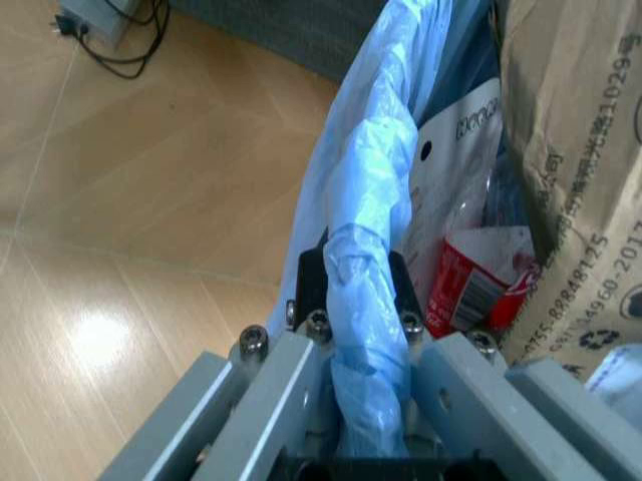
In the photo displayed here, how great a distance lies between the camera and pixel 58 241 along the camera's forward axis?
0.786m

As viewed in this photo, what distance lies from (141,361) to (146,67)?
63.6 cm

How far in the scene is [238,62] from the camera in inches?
42.16

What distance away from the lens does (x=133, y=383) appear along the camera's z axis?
76.7cm

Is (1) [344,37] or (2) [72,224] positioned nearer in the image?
(2) [72,224]

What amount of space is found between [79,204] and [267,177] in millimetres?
489

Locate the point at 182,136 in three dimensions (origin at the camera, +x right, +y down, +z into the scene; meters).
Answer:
(-0.403, -0.231, 0.949)

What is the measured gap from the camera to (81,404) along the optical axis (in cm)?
72.5

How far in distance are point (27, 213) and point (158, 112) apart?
0.368 metres

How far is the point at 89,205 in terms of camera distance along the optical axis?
827 mm

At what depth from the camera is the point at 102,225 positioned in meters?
0.825

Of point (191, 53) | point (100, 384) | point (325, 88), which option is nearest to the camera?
point (100, 384)

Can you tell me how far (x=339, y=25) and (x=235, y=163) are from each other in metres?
0.506

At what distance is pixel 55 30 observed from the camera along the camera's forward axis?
0.907 m

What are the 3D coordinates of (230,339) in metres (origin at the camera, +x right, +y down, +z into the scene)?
(-0.237, 0.191, 0.860)

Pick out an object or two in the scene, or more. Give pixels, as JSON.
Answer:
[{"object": "red-labelled bottle", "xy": [475, 285]}, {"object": "blue bag", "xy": [372, 199]}]

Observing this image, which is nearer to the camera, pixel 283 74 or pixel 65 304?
pixel 65 304

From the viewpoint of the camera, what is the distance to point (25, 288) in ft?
2.439
